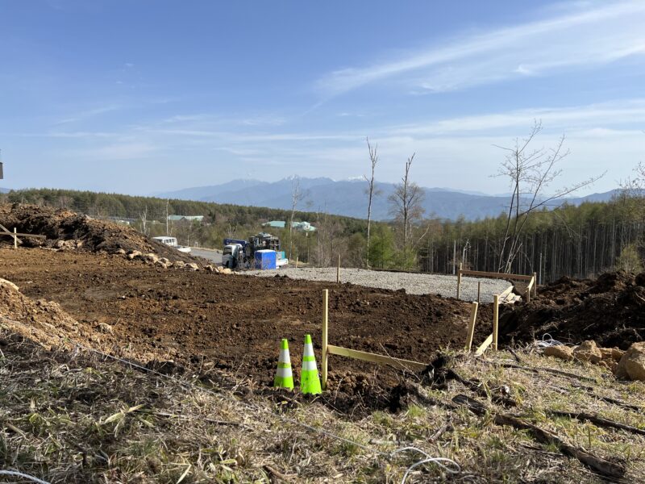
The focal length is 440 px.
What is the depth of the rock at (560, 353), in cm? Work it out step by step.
Edges: (543, 349), (573, 356)
True span ≈ 36.9 cm
Span in the image = √((573 - 543)² + (356 - 349)²) = 31 px
Distance = focal length · true span / span in the image = 440 · 36.9 / 31 = 523.7 cm
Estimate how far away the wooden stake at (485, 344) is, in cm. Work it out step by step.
Edges: (492, 334), (475, 356)
True span ≈ 32.4 cm
Span in the image = √((492 - 475)² + (356 - 334)²) = 28 px
Distance = focal length · true span / span in the image = 440 · 32.4 / 28 = 509.1 cm
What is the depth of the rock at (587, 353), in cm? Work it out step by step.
Edges: (573, 353), (601, 353)
True span ≈ 34.5 cm
Span in the image = 601 - 573 = 28 px
Distance = focal length · true span / span in the image = 440 · 34.5 / 28 = 542.1 cm
